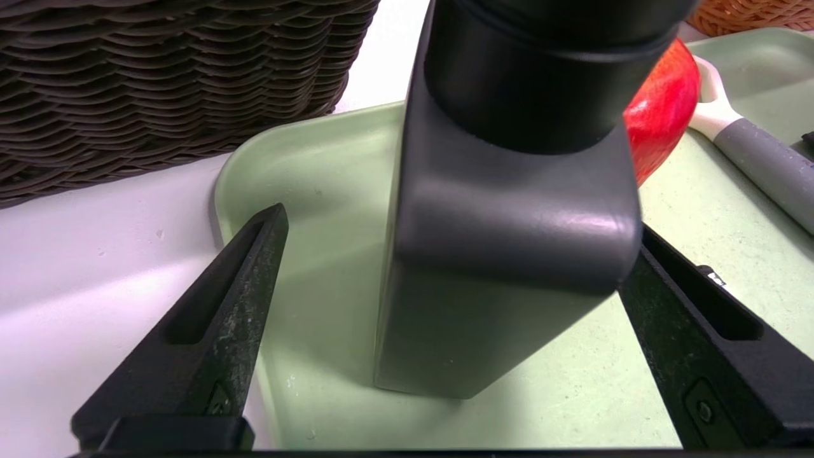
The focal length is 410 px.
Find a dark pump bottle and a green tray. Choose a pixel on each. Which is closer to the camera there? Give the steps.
Dark pump bottle: pixel (516, 220), depth: about 5.4 cm
Green tray: pixel (577, 399), depth: about 14.0 cm
Depths: 5.4 < 14.0
Closer to the camera: dark pump bottle
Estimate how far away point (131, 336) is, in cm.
13.6
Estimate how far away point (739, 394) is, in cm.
6.8
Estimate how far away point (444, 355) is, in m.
0.092
